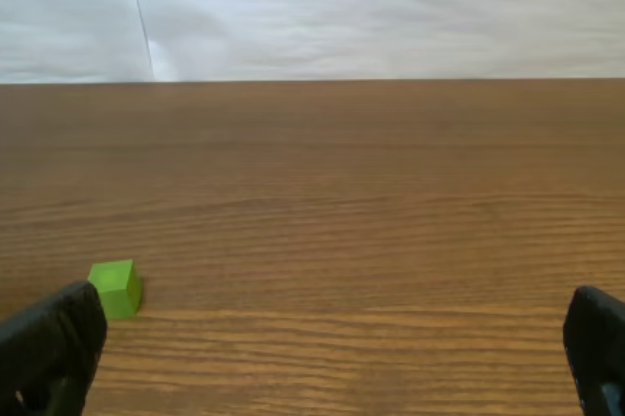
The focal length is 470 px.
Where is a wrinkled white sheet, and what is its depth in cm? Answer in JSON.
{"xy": [6, 7], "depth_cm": 57.5}
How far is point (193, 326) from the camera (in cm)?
30.0
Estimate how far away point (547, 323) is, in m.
0.30
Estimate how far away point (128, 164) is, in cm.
45.9
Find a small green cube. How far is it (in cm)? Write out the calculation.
Location: (114, 278)
Endpoints: (112, 263), (119, 317)
Size in the image = √((119 − 112)² + (317 − 263)²) = 54 px
Actual size ≈ 3.5 cm
Distance from the camera = focal length × actual size / size in the image = 470 × 3.5 / 54 = 30.5 cm
